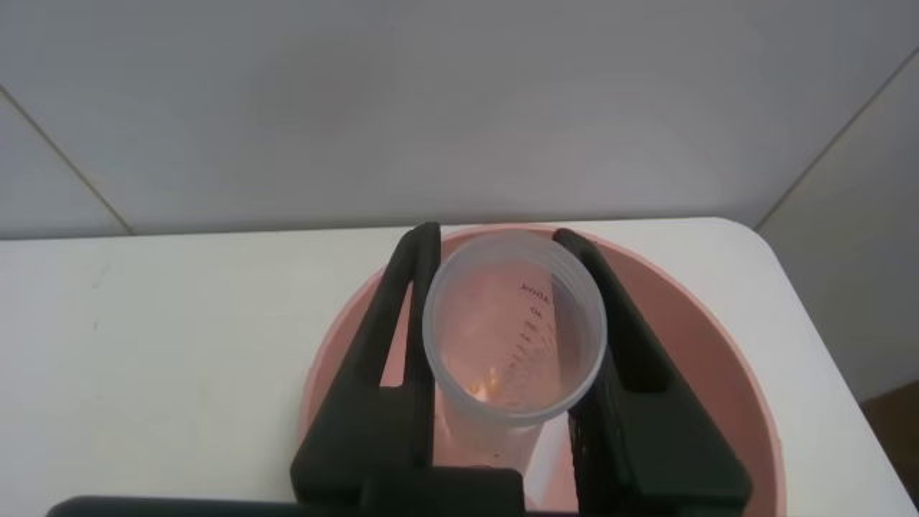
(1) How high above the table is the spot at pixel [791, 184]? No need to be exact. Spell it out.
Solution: Three centimetres.
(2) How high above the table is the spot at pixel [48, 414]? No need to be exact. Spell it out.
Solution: Zero centimetres.
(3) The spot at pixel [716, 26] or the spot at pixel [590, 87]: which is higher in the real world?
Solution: The spot at pixel [716, 26].
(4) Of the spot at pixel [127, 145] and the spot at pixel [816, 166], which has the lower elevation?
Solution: The spot at pixel [816, 166].
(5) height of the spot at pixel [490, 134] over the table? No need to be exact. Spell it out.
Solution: Seven centimetres.
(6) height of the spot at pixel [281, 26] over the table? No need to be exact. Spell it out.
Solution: Twelve centimetres.
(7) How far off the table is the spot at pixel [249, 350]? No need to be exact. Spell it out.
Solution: Zero centimetres.
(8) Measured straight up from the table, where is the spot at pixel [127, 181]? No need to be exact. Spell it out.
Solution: Four centimetres.
